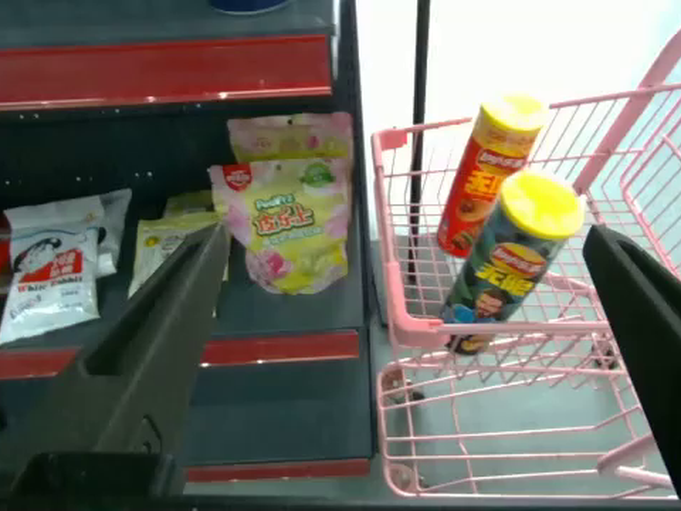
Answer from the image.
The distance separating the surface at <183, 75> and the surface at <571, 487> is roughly 1.051 meters.
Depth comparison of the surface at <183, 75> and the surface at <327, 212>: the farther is the surface at <327, 212>.
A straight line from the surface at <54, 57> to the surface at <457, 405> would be 1.011 meters long.
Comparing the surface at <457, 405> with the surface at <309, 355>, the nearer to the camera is the surface at <309, 355>.
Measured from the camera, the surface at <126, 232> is 0.797 meters away.
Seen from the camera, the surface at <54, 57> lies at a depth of 0.331 meters.
